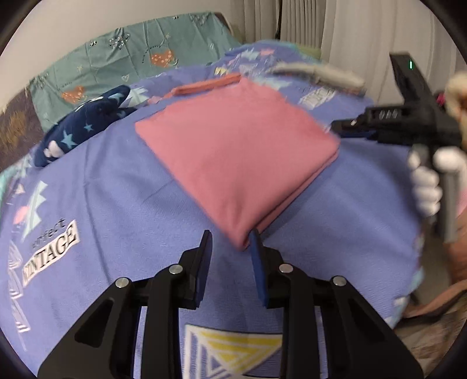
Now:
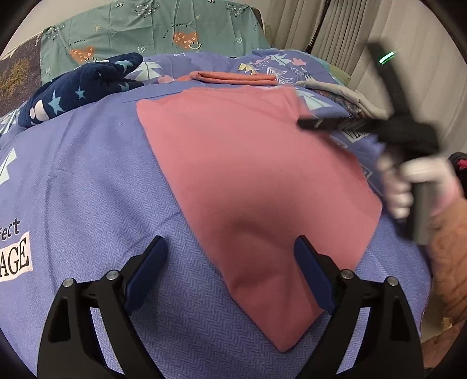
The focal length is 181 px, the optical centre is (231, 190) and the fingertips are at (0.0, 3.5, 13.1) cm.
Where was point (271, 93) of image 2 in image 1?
[234, 90]
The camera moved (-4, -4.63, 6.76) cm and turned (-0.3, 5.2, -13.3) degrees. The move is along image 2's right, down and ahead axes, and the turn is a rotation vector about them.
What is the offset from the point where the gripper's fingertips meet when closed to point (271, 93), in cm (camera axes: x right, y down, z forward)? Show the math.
Match in image 1: (234, 90)
Lens distortion: significant, but it mostly cancels in the depth
Corrected for the turn = (234, 90) rotated by (0.3, -5.2, 13.3) degrees = (241, 91)
Shift in x = 241 − 271 = -30 px
Pixels from centre = 241 − 231 = 10 px
Depth = (focal length × move right − pixels from centre × move ahead) / shift = (181 × (-4) − 10 × 6.76) / (-30) = (-724 − 67.6) / (-30) = -791.6 / (-30) = 26.4 cm
Right of the camera ≈ 6.8 cm
Down from the camera ≈ -16.1 cm
Offset = (right, down, depth) − fingertips = (6.8, -16.1, 26.4) − (0.0, 3.5, 13.1) = (6.8, -19.6, 13.3) cm
If I closed now, would that point be between the fingertips? no
